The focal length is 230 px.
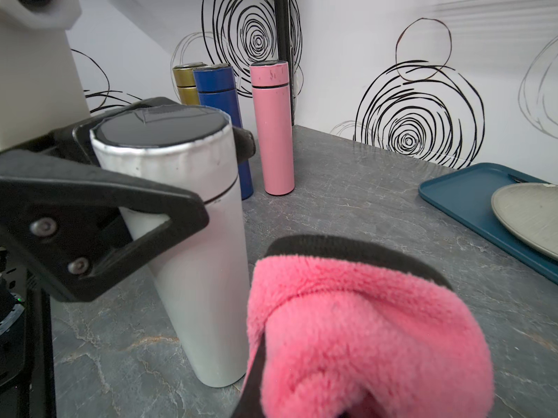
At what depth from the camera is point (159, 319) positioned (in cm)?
29.1

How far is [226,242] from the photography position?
0.14 metres

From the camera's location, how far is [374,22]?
1.841ft

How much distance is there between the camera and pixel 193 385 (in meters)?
0.23

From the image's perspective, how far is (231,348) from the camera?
190 millimetres

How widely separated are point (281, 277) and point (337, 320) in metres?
0.02

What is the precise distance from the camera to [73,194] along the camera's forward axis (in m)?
0.09

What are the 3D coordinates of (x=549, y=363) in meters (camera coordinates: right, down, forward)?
(0.258, 0.138, 0.210)

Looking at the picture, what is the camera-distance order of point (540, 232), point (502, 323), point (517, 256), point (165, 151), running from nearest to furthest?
point (165, 151) < point (502, 323) < point (517, 256) < point (540, 232)

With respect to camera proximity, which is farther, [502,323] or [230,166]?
[502,323]

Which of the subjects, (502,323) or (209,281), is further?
(502,323)

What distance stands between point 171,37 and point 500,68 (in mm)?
710

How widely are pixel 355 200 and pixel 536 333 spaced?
0.28 m

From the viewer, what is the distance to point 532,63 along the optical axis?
1.281 ft

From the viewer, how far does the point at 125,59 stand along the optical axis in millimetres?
535

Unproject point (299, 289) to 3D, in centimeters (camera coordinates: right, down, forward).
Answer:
(0.6, 2.2, 6.8)

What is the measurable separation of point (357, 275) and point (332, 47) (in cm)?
77.0
